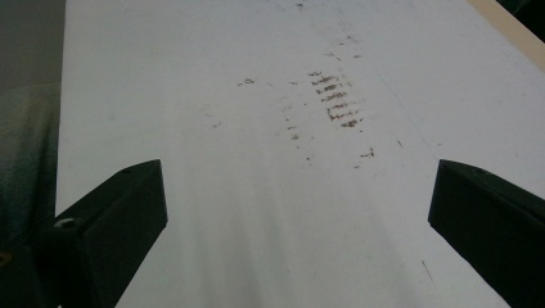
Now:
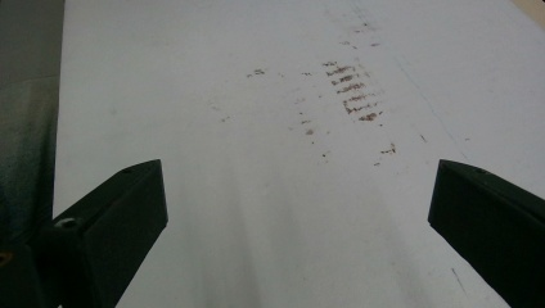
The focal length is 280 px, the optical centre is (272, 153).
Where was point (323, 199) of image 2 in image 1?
[306, 199]
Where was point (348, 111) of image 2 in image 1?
[332, 117]
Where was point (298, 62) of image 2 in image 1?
[286, 72]
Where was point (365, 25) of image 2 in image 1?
[349, 38]
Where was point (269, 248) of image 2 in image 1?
[256, 243]
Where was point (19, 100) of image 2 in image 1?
[18, 105]
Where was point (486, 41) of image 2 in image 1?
[459, 54]
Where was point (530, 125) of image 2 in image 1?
[496, 131]
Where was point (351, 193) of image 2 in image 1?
[332, 193]
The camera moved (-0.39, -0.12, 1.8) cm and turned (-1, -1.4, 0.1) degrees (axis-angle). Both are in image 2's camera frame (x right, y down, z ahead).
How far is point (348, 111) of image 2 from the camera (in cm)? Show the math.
Same point in image 1: (332, 117)
Lens distortion: small
Without the rotation = (332, 117) rotated by (1, 1.4, -0.1) degrees = (339, 112)
Disparity in x = 339 - 348 = -9 px, too small to triangulate
Estimated depth ~ 23.8 cm
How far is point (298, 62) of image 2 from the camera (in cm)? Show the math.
Same point in image 1: (286, 72)
Lens distortion: small
Without the rotation = (286, 72) rotated by (1, 1.4, -0.1) degrees = (293, 67)
Disparity in x = 293 - 298 = -5 px, too small to triangulate
Estimated depth ~ 26.1 cm
